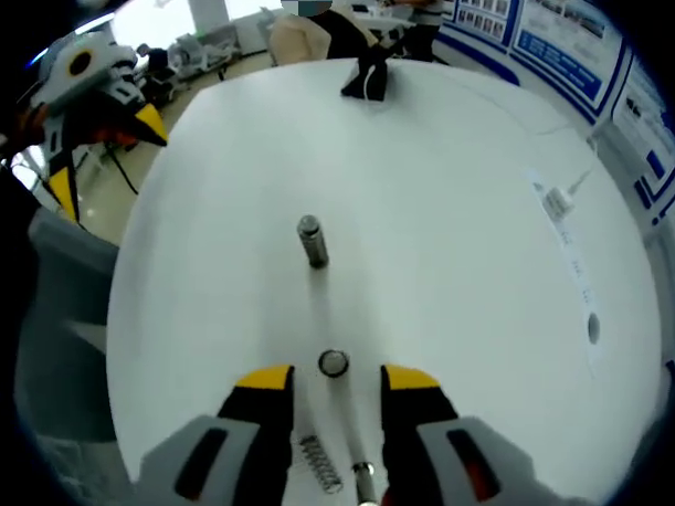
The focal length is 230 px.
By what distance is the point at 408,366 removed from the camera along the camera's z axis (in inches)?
5.98

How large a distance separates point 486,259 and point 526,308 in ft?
0.22

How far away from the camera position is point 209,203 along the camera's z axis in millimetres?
227

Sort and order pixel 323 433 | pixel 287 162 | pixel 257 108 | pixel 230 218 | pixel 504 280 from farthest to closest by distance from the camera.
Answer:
1. pixel 257 108
2. pixel 287 162
3. pixel 230 218
4. pixel 504 280
5. pixel 323 433

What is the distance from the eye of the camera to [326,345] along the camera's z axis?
0.16m

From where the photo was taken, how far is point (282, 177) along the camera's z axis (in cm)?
23.7

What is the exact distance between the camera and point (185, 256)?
0.20 m

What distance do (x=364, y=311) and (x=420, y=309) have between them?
45mm

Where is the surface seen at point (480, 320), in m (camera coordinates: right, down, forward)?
(0.119, 0.056, 0.162)

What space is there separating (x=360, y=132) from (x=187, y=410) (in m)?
0.36

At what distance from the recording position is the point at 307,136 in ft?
0.88

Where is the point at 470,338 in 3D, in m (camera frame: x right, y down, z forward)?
(0.107, 0.069, 0.157)

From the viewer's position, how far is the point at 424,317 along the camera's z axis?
16.8 centimetres

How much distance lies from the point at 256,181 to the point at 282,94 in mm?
230

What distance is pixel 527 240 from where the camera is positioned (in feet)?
0.64

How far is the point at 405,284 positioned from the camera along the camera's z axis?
0.18 meters

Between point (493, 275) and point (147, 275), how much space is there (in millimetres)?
352

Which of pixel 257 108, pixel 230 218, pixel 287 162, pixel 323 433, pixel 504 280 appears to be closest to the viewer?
pixel 323 433

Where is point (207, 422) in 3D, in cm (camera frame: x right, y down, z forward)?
(-4.5, 5.7, 5.4)

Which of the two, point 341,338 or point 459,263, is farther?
point 459,263

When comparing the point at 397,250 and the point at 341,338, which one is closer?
the point at 341,338

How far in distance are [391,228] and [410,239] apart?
0.064 feet
